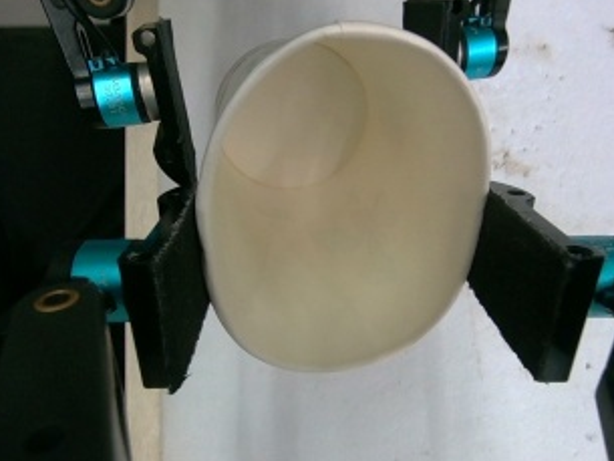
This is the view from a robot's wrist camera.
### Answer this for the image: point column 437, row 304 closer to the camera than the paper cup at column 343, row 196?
yes

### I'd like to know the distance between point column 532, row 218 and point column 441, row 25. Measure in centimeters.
roughly 5.3 cm

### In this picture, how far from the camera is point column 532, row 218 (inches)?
roughly 3.5 in

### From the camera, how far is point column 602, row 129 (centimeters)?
roughly 24.1 cm

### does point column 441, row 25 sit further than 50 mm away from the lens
yes

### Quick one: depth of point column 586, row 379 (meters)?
roughly 0.207 m

